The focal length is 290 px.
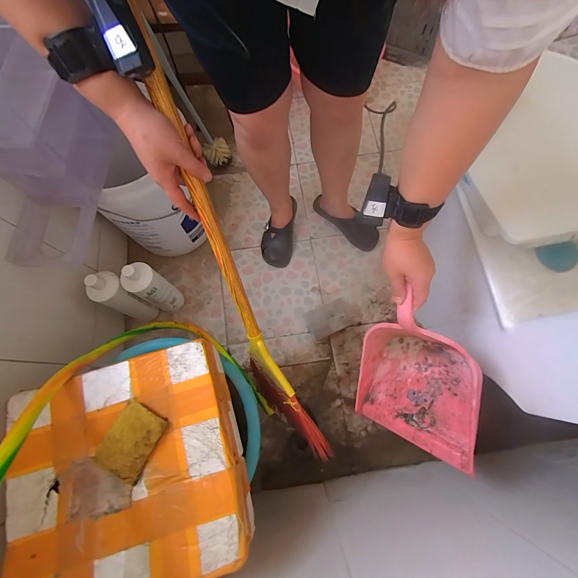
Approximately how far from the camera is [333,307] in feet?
2.726

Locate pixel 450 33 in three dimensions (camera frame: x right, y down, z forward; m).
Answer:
(0.139, -0.219, 0.250)

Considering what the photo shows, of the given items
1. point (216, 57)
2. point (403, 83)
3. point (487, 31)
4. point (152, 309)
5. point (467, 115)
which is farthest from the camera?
point (403, 83)

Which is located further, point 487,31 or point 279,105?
point 279,105

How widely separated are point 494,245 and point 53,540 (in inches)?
31.11

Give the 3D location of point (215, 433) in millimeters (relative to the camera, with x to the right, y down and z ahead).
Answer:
(-105, 205, 415)

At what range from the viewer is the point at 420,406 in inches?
22.71

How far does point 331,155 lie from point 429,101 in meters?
0.436

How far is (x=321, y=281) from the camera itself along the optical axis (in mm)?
921

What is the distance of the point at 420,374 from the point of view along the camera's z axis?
0.592 meters

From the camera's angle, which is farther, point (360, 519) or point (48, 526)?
point (360, 519)

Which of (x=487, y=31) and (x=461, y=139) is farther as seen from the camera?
(x=461, y=139)

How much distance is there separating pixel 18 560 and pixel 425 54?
1.717m

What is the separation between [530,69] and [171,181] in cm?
39.3

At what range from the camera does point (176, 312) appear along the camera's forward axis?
891mm

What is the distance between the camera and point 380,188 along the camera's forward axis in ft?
1.331

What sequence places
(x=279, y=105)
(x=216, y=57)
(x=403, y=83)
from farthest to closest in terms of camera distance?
1. (x=403, y=83)
2. (x=279, y=105)
3. (x=216, y=57)

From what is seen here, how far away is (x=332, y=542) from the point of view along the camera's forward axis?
46.6 centimetres

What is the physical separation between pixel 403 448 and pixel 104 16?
3.150 feet

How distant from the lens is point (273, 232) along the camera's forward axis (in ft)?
3.016

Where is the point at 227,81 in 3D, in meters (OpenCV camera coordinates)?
(-0.110, -0.372, 0.523)

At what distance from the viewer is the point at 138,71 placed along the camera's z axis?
0.293 meters

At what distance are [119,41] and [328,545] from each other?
70.1 centimetres
